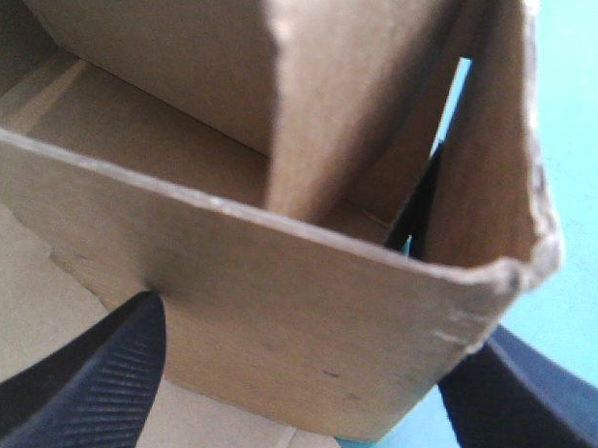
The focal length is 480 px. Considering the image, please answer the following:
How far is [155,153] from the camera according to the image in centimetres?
27.7

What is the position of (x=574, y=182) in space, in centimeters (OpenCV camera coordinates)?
(15.4, -2.3, 26.9)

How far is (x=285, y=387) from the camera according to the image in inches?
6.06

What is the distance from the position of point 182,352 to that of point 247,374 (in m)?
0.02

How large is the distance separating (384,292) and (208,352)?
0.09 metres

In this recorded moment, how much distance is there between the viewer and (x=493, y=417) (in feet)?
0.31

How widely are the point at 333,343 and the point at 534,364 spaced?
0.126 feet

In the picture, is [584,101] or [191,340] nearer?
[191,340]

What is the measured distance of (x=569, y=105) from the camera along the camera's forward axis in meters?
0.29

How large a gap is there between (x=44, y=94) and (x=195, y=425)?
0.716ft

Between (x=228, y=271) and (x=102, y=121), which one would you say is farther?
(x=102, y=121)

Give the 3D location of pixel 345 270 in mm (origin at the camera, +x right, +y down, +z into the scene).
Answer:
(7, 7, 74)

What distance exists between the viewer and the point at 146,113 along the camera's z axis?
0.948ft

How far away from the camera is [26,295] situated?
0.815 ft

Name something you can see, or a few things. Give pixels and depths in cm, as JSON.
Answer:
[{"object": "wall", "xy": [277, 303], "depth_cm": 9.5}]

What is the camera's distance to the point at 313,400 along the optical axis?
0.16 meters

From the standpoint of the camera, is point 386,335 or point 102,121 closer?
point 386,335

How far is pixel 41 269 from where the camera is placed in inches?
10.05
